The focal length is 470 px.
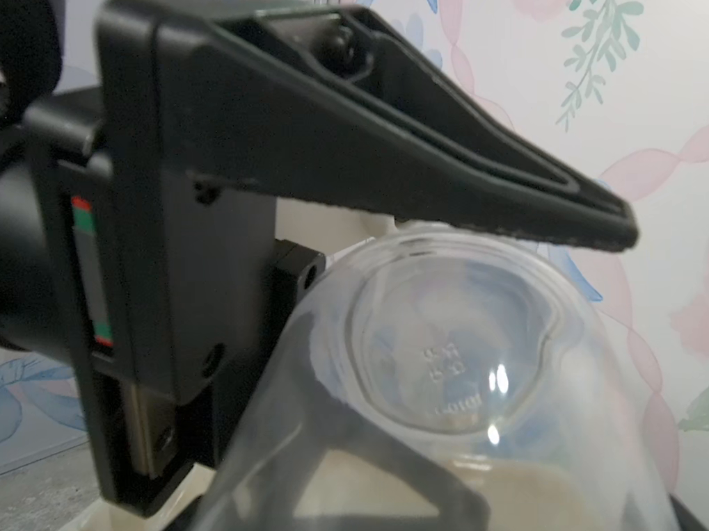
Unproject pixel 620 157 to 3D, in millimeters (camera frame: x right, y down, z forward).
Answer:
(264, -101, 421)

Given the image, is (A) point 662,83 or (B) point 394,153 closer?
(B) point 394,153

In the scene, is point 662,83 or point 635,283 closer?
point 662,83

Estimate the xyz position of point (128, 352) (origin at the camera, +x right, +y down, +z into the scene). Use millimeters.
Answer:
(-41, 15, 97)

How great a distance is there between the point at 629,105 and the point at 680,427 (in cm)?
29.8

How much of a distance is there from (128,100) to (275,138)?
0.020m

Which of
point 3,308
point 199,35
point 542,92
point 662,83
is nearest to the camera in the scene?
point 199,35

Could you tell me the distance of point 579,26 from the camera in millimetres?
437

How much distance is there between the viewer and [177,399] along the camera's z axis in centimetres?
10.1

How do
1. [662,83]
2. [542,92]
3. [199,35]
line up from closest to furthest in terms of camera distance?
[199,35]
[662,83]
[542,92]

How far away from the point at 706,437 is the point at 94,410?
0.490 meters

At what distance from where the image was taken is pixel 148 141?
72 millimetres

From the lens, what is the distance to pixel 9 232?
0.366 feet

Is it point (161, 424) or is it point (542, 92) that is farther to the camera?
point (542, 92)

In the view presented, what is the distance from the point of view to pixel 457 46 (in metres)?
0.559

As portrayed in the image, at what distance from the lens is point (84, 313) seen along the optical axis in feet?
0.324

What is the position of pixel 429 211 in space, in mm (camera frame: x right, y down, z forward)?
(12, -8, 73)

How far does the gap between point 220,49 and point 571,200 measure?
61mm

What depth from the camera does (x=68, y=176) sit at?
82mm

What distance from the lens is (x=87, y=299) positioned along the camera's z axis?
0.097 meters

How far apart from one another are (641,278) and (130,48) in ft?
1.550

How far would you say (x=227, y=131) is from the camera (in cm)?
6.9
